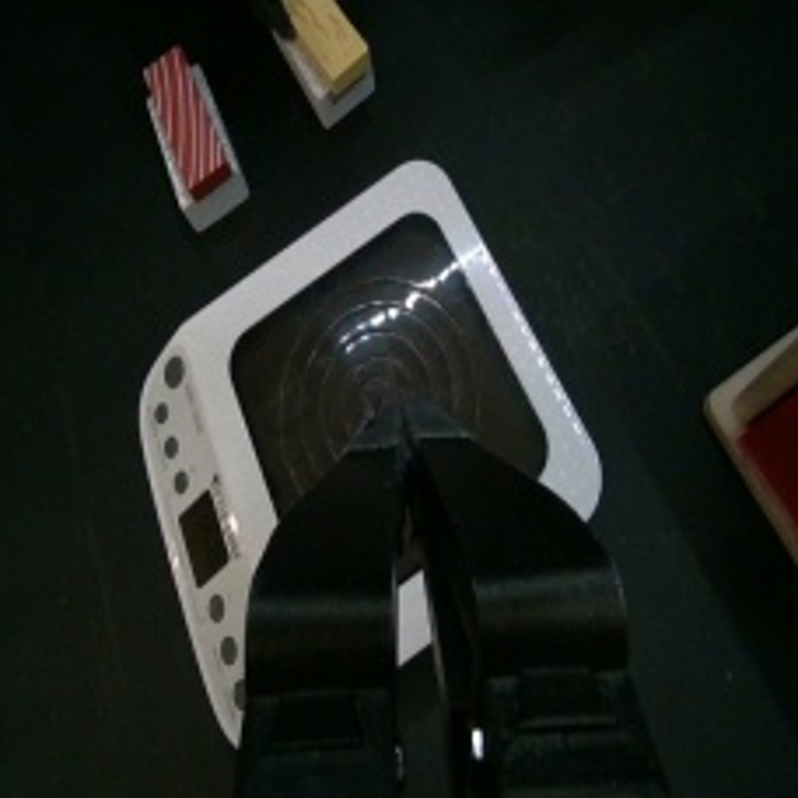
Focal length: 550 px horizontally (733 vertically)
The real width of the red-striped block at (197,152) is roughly 1.1in.
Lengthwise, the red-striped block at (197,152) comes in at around 3.2in.
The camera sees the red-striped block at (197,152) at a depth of 12.4in.
